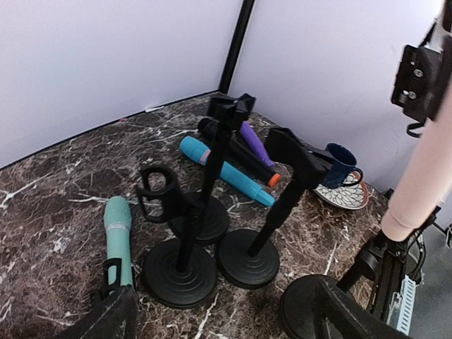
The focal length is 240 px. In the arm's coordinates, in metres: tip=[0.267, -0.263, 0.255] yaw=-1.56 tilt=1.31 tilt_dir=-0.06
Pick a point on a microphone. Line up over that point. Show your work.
Microphone: pixel (424, 177)
Where the gripper would land: below the picture
Offset right in the picture ≈ 0.107 m
Offset up in the picture ≈ 0.043 m
Picture right, in the arm's axes = (cos(yaw), sin(yaw)) = (cos(-1.56), sin(-1.56)) = (0.011, -1.000)
Picture up, in the arm's axes = (-sin(yaw), cos(yaw)) = (1.000, 0.011)
Move = offset right · picture right + offset up · picture up = 0.107 · (0.011, -1.000) + 0.043 · (1.000, 0.011) = (0.044, -0.107) m
Goal = tip + move = (0.267, -0.263) + (0.044, -0.107) = (0.311, -0.370) m
Distance to move = √(0.044² + (-0.107)²) = 0.116 m
Lined up before the move (within 0.02 m)? 0.116 ≥ 0.02, so no
